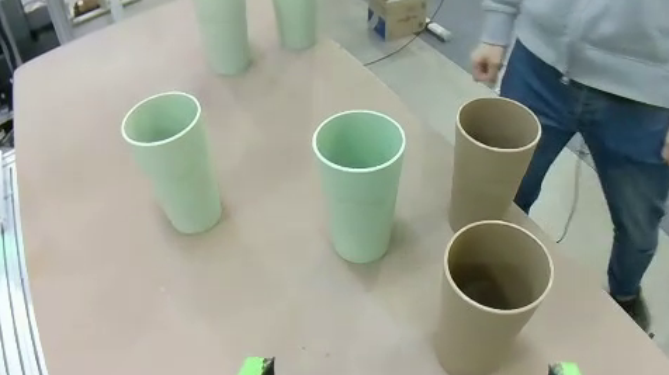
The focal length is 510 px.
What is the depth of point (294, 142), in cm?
71.3
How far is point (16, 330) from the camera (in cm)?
73.4
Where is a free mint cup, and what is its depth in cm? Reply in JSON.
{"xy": [359, 143], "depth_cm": 54.1}
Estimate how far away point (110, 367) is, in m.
0.524
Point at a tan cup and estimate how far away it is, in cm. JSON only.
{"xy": [499, 270], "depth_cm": 44.8}
